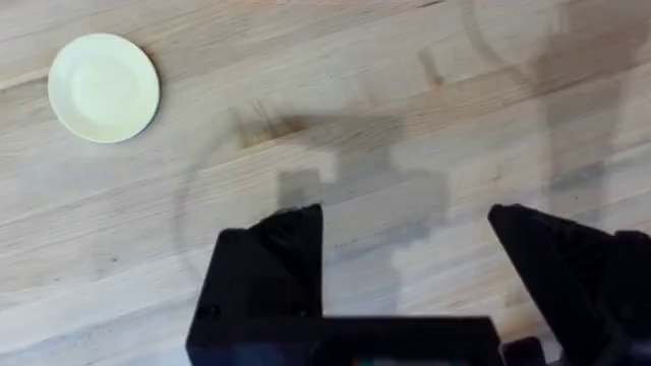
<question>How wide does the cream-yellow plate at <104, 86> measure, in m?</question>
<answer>0.120m</answer>
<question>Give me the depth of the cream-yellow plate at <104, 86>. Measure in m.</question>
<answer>0.400m</answer>
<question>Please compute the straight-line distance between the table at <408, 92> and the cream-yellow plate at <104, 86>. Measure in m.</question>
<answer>0.333m</answer>
